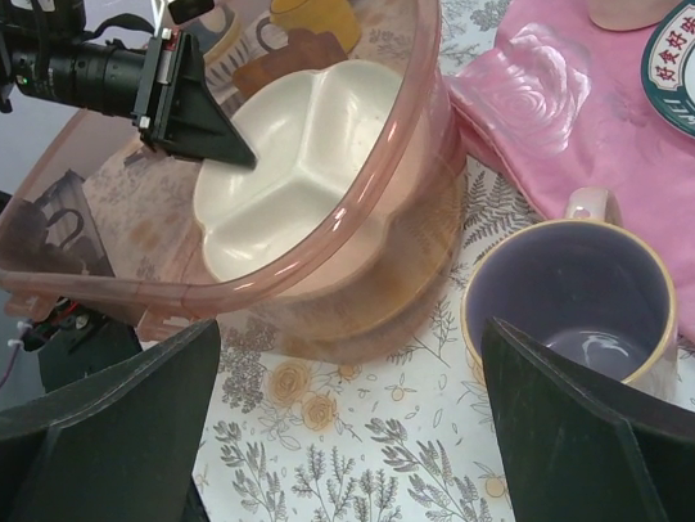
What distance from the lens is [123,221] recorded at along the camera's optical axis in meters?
0.69

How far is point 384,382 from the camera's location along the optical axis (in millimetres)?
364

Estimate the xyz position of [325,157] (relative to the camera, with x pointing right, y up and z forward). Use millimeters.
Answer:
(-17, 81, 396)

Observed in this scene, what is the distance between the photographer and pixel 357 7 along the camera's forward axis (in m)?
0.44

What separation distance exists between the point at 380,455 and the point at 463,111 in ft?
0.91

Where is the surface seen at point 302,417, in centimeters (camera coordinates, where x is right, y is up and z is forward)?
(-3.4, -11.8, 38.1)

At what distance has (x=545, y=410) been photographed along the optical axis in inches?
3.86

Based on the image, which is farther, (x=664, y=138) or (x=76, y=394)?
(x=664, y=138)

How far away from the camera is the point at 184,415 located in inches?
4.64

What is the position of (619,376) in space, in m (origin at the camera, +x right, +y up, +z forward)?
(0.150, -0.064, 0.274)

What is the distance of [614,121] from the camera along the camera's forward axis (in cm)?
35.8

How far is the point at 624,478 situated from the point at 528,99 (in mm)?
416

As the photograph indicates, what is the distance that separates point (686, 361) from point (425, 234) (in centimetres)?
18.0

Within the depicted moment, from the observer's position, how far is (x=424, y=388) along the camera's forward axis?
1.134 feet

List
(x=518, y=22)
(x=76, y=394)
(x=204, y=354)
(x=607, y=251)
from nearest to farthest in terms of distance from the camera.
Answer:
(x=76, y=394) → (x=204, y=354) → (x=607, y=251) → (x=518, y=22)

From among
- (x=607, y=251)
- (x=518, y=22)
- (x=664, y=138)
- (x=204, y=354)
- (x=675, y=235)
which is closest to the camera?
(x=204, y=354)

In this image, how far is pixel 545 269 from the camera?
0.824 ft

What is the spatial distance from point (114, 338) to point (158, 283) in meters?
0.32

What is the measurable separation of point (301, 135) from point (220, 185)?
8.4 cm

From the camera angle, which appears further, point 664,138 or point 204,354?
point 664,138

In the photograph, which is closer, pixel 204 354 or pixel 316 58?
pixel 204 354

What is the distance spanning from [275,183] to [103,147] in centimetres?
26.9

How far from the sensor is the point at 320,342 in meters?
0.39
